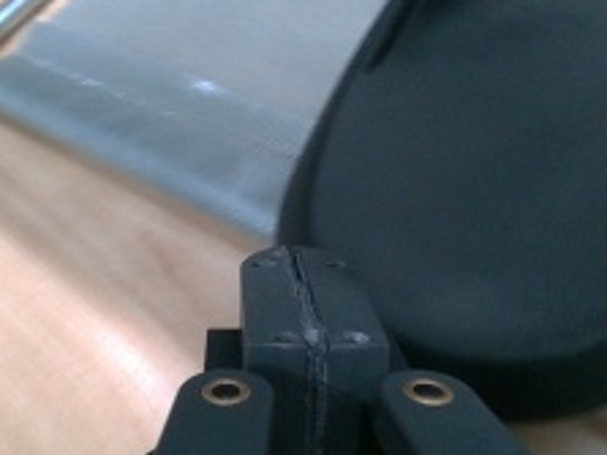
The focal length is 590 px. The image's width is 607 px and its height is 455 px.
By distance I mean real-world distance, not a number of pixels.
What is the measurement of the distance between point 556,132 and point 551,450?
0.07m

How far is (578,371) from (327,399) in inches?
1.94

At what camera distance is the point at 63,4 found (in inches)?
9.94

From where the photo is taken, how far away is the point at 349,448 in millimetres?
79

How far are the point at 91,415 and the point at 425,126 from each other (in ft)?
0.36

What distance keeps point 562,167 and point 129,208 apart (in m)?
0.12

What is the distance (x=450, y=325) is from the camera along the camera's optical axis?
0.11m

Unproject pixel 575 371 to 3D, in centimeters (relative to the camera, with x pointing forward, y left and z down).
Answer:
(10.3, -4.5, 2.4)

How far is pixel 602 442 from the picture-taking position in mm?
127

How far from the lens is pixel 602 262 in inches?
4.39

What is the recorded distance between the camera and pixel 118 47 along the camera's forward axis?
22.6cm

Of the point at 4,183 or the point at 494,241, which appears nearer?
the point at 494,241

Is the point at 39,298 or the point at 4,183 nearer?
the point at 39,298

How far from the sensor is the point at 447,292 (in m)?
0.11

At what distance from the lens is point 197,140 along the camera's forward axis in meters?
0.19

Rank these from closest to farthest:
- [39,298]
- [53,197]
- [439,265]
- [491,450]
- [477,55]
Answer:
1. [491,450]
2. [439,265]
3. [477,55]
4. [39,298]
5. [53,197]

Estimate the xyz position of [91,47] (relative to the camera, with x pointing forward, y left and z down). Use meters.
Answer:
(0.229, 0.084, -0.070)
